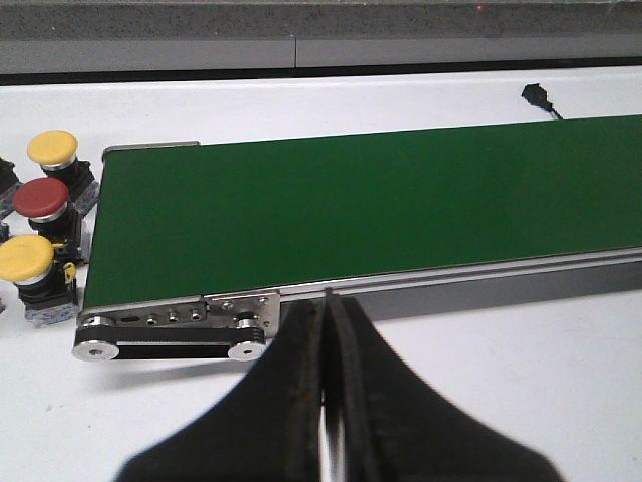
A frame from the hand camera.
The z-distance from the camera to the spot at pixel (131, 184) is 396 millimetres.
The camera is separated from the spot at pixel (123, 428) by 348 millimetres.
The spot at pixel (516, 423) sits 368 millimetres from the camera.
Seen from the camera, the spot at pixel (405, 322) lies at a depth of 416 millimetres.
